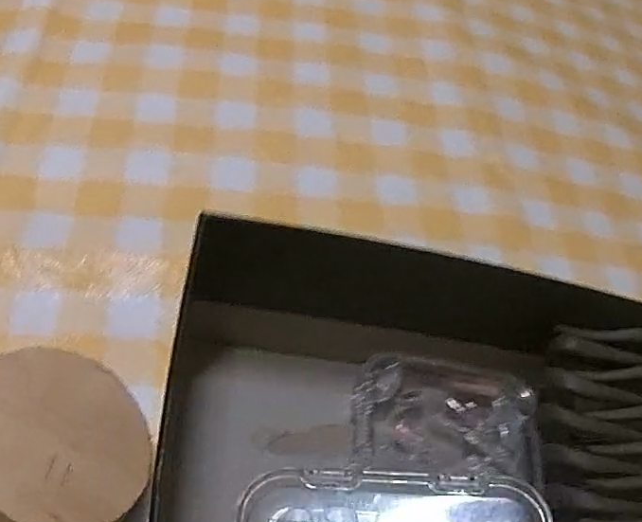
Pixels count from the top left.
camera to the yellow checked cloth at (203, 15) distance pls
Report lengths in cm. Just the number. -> 38.6
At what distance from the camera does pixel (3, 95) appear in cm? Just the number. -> 31.7
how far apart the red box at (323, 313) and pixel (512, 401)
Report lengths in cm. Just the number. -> Can't see any red box.
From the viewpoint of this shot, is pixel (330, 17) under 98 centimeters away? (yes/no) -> Yes.
